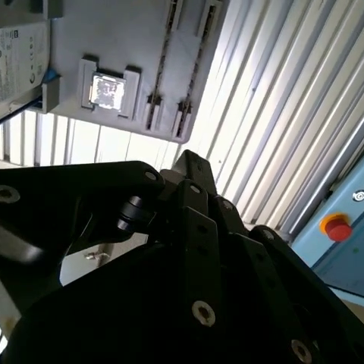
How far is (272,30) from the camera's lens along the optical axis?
31.0cm

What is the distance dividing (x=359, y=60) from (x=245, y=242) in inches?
12.73

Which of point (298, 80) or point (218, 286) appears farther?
point (298, 80)

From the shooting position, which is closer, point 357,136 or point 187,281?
point 187,281

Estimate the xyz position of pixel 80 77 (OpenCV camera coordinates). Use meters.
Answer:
(-0.111, -0.113, 0.323)

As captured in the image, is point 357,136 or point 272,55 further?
point 357,136

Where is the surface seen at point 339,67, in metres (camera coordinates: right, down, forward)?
(0.172, -0.125, 0.328)

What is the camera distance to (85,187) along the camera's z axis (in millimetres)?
89

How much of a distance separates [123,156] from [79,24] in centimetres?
15.7

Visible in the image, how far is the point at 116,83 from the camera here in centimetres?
32.3

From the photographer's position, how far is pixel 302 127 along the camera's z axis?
1.200 ft

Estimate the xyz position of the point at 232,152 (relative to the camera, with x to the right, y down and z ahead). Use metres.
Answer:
(0.064, -0.038, 0.385)

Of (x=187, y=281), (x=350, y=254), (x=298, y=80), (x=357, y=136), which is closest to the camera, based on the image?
(x=187, y=281)

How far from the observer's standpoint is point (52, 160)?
1.296 ft

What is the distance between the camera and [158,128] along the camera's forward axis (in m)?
0.36

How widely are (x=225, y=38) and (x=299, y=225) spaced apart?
284 millimetres

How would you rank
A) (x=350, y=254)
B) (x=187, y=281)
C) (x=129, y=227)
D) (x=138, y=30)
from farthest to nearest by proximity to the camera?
(x=350, y=254), (x=138, y=30), (x=129, y=227), (x=187, y=281)

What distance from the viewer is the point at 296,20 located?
30.5cm

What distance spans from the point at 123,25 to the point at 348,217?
353 mm

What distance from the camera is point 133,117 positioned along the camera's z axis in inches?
13.83

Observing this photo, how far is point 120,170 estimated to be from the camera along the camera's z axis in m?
0.10

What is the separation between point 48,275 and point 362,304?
563 millimetres

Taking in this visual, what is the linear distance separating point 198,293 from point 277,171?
0.36 meters
